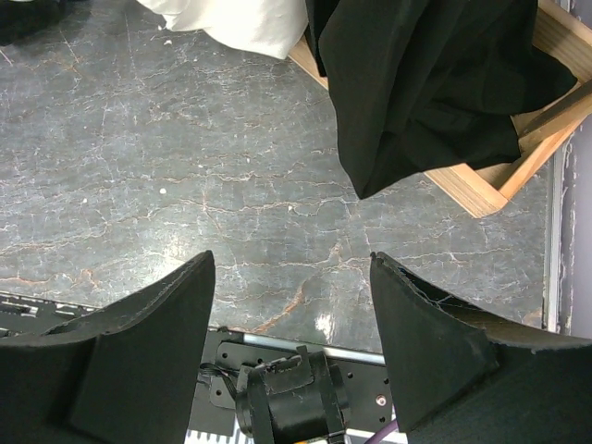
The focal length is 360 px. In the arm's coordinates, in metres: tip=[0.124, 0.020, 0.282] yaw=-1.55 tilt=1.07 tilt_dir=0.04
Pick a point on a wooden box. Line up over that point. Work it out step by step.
Wooden box: at (484, 190)
Spot straight below the gripper: (303, 279)
Offset right in the image: about 0.195 m
Offset up in the image: about 0.091 m
Image right, in the arm's axes = (cos(yaw), sin(yaw)) = (cos(-1.55), sin(-1.55)) = (0.021, -1.000)
Image up, in the arm's axes = (-sin(yaw), cos(yaw)) = (1.000, 0.021)
Move = offset right * image right + offset up * image up = 0.195 * (0.021, -1.000) + 0.091 * (1.000, 0.021) = (0.095, -0.193) m
New position = tip + move = (0.124, 0.020) + (0.095, -0.193) = (0.219, -0.173) m
Distance to move = sqrt(0.095^2 + (-0.193)^2) = 0.215 m
Lined up to begin with (within 0.02 m)? 0.215 >= 0.02, so no
